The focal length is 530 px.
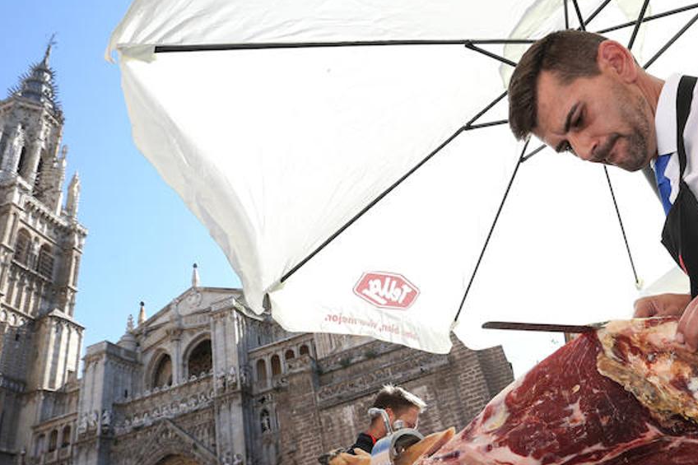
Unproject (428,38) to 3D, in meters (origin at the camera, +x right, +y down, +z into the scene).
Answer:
(0.36, -0.85, 2.39)

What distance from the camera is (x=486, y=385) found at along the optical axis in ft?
44.6

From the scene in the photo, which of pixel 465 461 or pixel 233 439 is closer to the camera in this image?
pixel 465 461

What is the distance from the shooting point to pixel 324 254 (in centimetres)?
272

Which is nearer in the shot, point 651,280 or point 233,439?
point 651,280

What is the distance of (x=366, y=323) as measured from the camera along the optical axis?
2.69m

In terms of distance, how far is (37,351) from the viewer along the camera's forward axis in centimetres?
3035

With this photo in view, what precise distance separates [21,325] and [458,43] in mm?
34009

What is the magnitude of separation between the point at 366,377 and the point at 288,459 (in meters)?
3.18

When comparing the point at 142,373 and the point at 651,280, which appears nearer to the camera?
the point at 651,280

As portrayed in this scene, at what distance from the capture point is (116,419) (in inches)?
929

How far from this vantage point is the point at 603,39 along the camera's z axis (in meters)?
1.35

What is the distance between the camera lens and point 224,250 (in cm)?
225

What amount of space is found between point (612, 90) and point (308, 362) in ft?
52.6

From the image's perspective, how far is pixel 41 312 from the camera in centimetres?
3267

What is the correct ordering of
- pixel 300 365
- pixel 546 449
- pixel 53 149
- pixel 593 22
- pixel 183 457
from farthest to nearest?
pixel 53 149, pixel 183 457, pixel 300 365, pixel 593 22, pixel 546 449

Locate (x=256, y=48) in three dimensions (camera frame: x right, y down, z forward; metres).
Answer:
(-0.35, -0.73, 2.27)

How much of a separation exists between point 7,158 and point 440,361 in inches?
1414

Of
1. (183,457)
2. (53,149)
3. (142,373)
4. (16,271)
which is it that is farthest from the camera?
(53,149)

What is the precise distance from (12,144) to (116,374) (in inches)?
881

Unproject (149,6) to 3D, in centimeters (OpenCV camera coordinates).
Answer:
(-61, -70, 184)

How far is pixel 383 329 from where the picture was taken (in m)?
2.69

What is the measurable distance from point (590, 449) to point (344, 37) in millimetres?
1960
